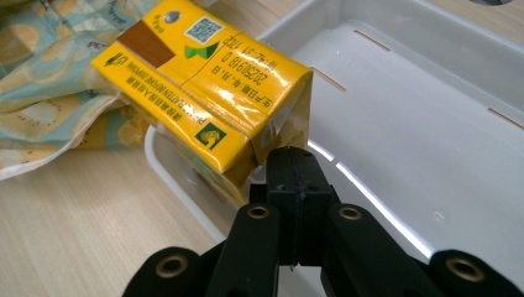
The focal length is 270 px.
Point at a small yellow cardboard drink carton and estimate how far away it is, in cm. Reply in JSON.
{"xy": [224, 90], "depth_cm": 10.3}
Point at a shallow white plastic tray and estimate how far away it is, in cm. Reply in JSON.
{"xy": [417, 134], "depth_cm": 18.5}
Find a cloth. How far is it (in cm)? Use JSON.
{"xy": [64, 110], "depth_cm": 17.0}
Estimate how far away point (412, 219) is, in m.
0.162
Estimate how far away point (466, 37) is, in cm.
18.1
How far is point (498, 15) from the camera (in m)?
0.230
